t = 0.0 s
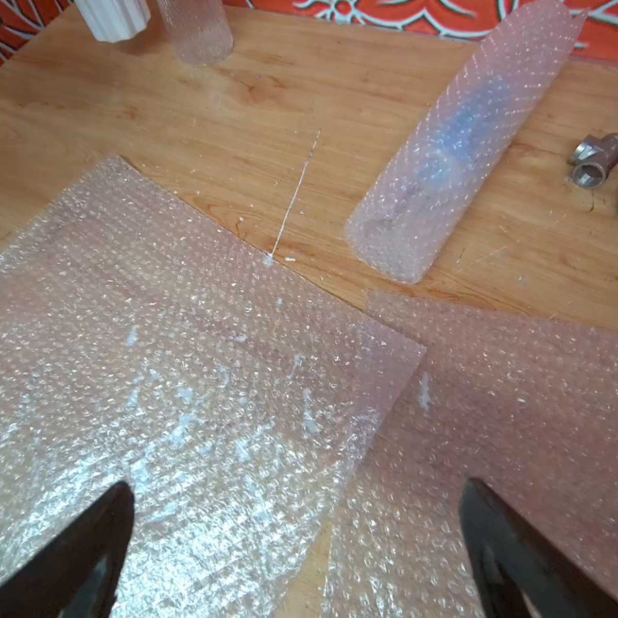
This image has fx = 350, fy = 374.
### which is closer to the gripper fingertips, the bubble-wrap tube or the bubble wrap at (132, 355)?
The bubble-wrap tube

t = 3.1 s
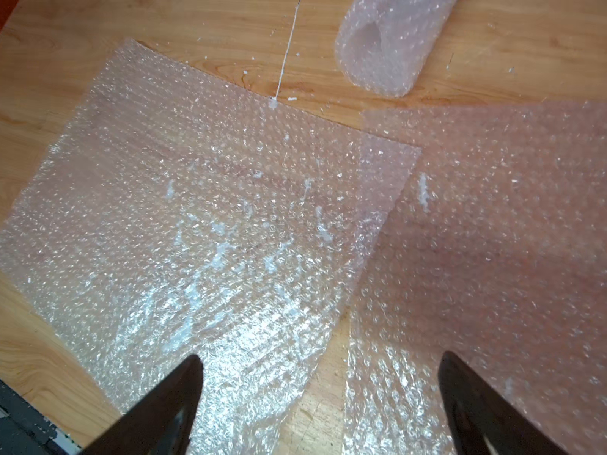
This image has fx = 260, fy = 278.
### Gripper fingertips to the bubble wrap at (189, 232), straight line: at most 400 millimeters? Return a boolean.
True

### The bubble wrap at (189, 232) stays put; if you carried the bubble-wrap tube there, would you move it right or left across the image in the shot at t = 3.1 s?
Left

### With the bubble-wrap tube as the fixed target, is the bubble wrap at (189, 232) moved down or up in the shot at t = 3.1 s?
Up

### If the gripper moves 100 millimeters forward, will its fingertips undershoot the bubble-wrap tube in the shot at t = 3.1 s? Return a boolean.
True

